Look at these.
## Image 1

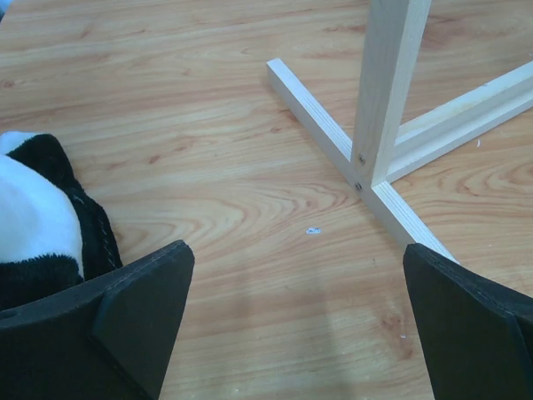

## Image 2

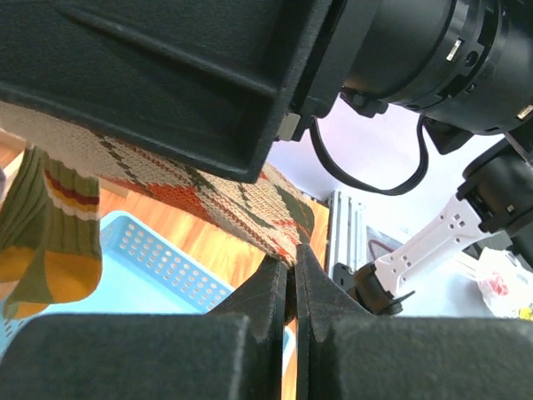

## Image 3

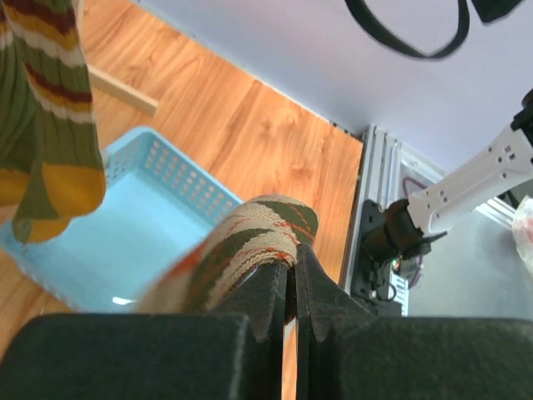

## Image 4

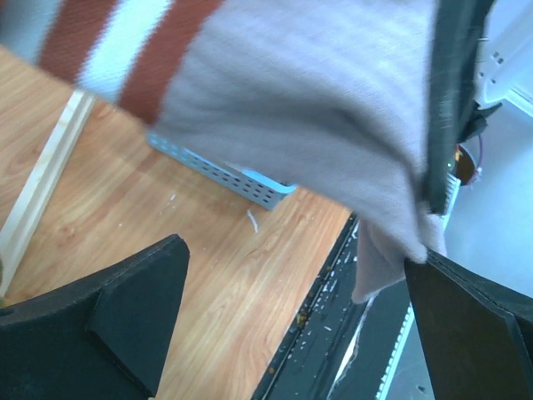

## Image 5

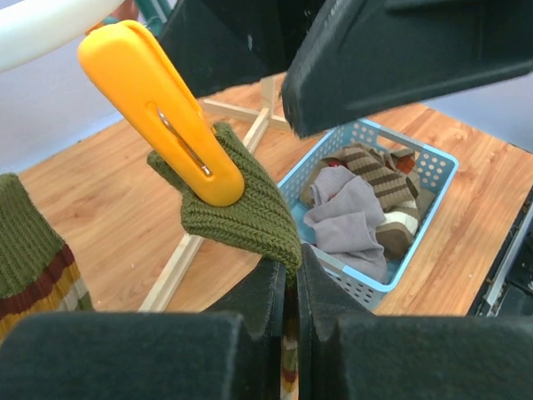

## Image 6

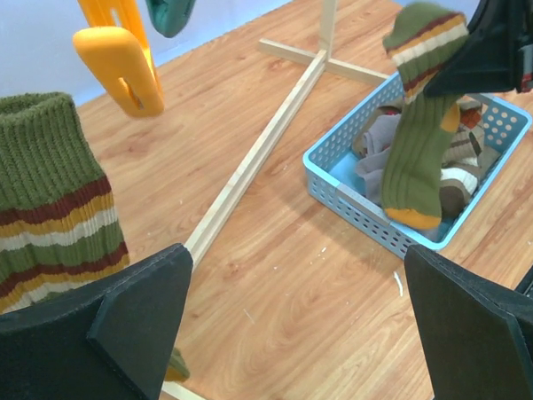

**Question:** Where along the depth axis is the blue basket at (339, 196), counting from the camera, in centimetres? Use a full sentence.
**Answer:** The estimated depth of the blue basket at (339, 196) from the camera is 48.9 cm.

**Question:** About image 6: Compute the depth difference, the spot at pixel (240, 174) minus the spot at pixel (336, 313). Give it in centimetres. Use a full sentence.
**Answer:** Along the viewing axis, the spot at pixel (240, 174) lies beyond the spot at pixel (336, 313) by 7.3 cm.

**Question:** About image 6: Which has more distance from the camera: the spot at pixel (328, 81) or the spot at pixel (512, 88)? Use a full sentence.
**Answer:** For the spot at pixel (512, 88) versus the spot at pixel (328, 81), the deeper object is the spot at pixel (328, 81).

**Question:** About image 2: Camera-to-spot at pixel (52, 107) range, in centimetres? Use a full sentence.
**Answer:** The spot at pixel (52, 107) lies at roughly 8.7 cm from the camera.

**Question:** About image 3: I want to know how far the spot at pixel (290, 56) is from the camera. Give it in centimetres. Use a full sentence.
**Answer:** The distance between the lens and the spot at pixel (290, 56) is 77.6 cm.

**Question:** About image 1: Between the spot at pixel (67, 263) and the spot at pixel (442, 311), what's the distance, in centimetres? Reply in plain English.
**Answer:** Straight-line distance, the spot at pixel (67, 263) to the spot at pixel (442, 311): 15.4 cm.

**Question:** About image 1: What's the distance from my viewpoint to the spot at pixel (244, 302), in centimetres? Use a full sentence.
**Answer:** The spot at pixel (244, 302) appears at a camera distance of 23.1 cm.

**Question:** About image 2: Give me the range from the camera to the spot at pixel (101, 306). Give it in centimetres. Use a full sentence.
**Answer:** The spot at pixel (101, 306) is at a depth of 50.9 cm.

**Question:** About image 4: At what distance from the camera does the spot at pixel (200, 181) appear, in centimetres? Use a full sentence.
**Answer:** The depth of the spot at pixel (200, 181) is 51.8 cm.

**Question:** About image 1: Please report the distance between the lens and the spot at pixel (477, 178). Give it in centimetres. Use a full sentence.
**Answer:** From the lens, the spot at pixel (477, 178) is about 25.9 cm away.

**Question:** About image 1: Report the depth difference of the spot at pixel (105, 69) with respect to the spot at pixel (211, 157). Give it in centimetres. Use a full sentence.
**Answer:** The difference in camera distance, the spot at pixel (105, 69) minus the spot at pixel (211, 157), is 7.3 cm.

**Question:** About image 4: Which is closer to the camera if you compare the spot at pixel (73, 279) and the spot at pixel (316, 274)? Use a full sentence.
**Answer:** Measured from the camera, the closer of the spot at pixel (73, 279) and the spot at pixel (316, 274) is the spot at pixel (73, 279).

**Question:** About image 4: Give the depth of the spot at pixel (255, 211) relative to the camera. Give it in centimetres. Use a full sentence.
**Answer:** From where the picture was taken, the spot at pixel (255, 211) is about 51.9 cm away.

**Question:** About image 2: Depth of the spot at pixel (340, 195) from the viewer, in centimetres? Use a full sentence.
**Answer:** In camera coordinates, the spot at pixel (340, 195) has a depth of 91.2 cm.

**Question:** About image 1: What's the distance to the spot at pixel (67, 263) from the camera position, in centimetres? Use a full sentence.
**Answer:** Seen from the camera, the spot at pixel (67, 263) lies at a depth of 17.5 cm.

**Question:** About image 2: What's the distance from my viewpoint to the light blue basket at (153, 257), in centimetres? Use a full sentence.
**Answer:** Looking through the camera, the light blue basket at (153, 257) is about 53.7 cm away.

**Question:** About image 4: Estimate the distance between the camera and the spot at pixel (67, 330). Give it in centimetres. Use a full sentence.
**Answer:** Along the camera's viewing axis, the spot at pixel (67, 330) is 7.7 cm out.

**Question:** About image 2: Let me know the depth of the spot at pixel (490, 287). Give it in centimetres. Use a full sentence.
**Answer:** The z-distance from the camera to the spot at pixel (490, 287) is 88.9 cm.

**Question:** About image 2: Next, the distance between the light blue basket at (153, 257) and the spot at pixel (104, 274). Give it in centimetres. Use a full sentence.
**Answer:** The straight-line distance between the light blue basket at (153, 257) and the spot at pixel (104, 274) is 6.9 cm.

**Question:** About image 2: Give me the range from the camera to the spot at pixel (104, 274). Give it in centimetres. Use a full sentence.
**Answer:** Seen from the camera, the spot at pixel (104, 274) lies at a depth of 53.6 cm.

